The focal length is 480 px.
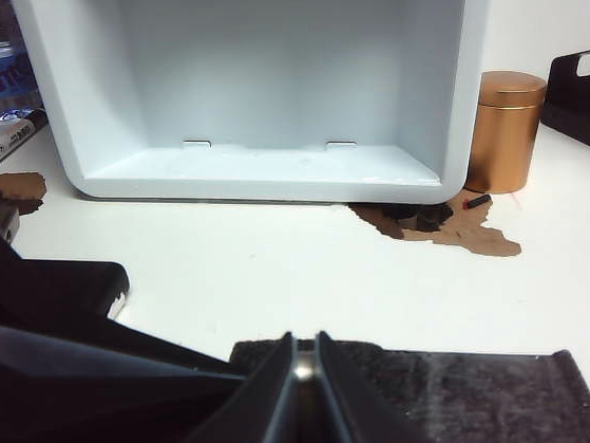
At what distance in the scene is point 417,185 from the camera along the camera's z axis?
0.278m

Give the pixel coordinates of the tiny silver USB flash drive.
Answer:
(303,367)

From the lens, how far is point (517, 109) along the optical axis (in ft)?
0.892

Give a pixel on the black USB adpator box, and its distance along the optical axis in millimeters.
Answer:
(63, 280), 218 millimeters

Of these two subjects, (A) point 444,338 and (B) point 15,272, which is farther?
(A) point 444,338

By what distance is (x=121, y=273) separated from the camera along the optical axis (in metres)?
0.226

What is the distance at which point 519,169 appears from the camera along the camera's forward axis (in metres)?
0.299

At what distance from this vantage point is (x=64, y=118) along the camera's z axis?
0.954 feet

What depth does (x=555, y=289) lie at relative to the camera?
22.6 centimetres

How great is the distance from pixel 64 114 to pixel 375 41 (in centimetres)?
18.9

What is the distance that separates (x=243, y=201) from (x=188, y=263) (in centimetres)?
6.7

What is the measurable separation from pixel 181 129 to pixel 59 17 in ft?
0.310

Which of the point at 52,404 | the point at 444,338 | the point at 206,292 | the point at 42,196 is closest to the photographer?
the point at 52,404

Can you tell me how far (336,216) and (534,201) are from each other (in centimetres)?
12.3

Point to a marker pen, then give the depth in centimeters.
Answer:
(11, 140), 41.7 centimeters

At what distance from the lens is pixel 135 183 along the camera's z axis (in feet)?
1.025

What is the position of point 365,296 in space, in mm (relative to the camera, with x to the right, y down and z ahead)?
(34, 36, 229)

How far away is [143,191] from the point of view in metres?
0.313

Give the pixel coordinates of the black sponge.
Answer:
(459, 401)

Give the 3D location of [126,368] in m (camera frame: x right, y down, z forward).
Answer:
(-0.039, 0.034, 0.111)

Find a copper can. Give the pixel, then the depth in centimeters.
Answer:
(503, 128), 27.6 centimeters

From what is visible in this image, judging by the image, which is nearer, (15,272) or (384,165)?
(15,272)
